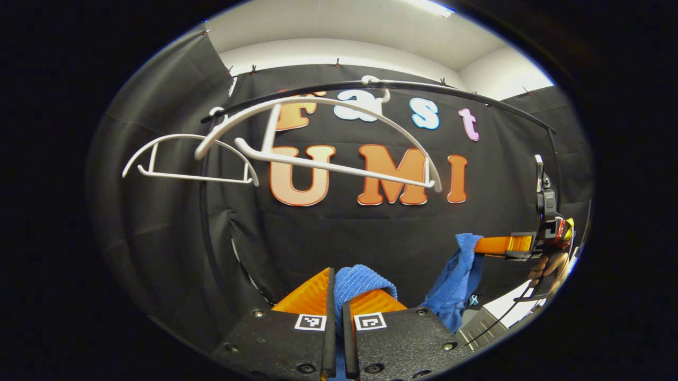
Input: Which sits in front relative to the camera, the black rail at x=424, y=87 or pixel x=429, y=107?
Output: black rail at x=424, y=87
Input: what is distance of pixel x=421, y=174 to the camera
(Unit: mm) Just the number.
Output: 804
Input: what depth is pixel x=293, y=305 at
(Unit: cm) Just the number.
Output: 7.9
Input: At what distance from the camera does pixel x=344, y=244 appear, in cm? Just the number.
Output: 80.7
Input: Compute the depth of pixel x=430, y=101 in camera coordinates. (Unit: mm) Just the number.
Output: 826
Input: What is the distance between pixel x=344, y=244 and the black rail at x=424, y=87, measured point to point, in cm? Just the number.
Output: 78.6
